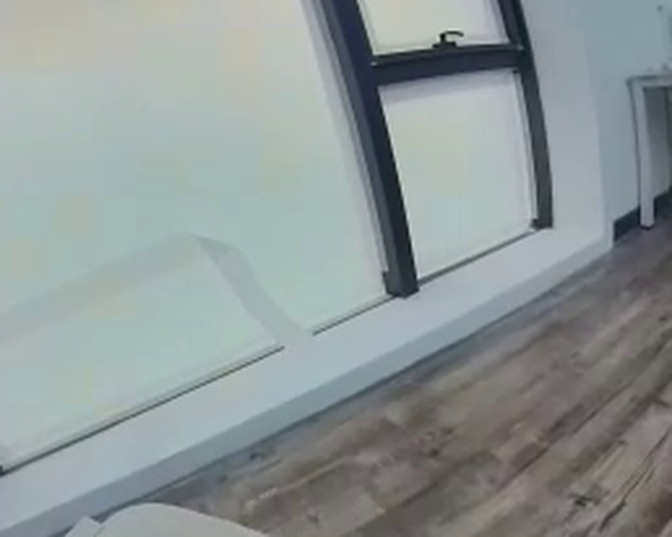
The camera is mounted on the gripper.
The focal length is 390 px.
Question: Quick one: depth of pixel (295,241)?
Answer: around 139.1 centimetres

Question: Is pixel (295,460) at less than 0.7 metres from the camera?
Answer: no

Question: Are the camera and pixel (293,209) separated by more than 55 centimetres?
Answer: yes

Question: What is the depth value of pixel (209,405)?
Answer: around 111.8 centimetres

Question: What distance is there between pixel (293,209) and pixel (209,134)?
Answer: around 37.1 centimetres

